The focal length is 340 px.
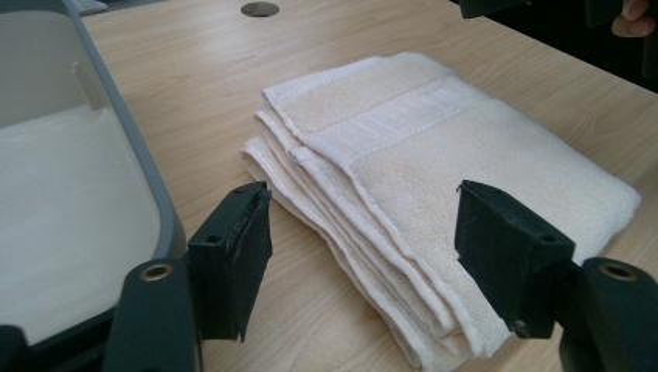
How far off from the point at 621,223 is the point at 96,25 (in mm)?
524

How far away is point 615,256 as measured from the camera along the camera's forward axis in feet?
0.694

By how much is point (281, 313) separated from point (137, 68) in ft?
0.956

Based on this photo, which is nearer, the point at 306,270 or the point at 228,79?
the point at 306,270

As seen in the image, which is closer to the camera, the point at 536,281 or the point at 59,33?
the point at 536,281

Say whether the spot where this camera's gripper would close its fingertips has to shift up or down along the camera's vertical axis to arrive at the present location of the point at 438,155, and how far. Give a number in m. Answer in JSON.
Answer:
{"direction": "up", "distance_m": 0.026}

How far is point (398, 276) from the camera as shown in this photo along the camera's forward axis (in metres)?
0.163

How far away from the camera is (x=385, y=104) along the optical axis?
0.249m

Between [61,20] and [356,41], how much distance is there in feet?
0.896

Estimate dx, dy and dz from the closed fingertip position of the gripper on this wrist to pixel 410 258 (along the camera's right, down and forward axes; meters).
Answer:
(0.029, 0.027, 0.048)

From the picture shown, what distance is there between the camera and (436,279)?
0.152 metres

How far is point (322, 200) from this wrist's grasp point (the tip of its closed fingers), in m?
0.082

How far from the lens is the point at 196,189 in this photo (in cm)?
23.6

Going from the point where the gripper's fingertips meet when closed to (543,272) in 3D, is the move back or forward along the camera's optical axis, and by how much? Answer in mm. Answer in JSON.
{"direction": "back", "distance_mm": 44}

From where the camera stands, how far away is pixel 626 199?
0.638 feet

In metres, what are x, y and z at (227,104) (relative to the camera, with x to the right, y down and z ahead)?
(-0.091, -0.073, 0.301)

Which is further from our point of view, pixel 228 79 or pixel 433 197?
pixel 228 79

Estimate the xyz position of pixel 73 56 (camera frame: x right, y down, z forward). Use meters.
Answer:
(-0.191, -0.097, 0.250)

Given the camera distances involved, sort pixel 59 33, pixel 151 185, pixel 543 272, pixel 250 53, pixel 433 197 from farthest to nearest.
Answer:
pixel 250 53
pixel 59 33
pixel 433 197
pixel 151 185
pixel 543 272

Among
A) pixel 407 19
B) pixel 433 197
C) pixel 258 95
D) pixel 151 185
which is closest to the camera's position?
pixel 151 185

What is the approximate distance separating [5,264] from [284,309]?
16.2cm

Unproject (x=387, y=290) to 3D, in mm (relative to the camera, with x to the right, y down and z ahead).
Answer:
(28, 52, 166)

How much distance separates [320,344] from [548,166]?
17.1 cm

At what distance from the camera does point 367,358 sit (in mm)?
169

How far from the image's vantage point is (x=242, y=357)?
0.167 metres

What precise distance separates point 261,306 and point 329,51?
0.938 feet

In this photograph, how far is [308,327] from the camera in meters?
0.178
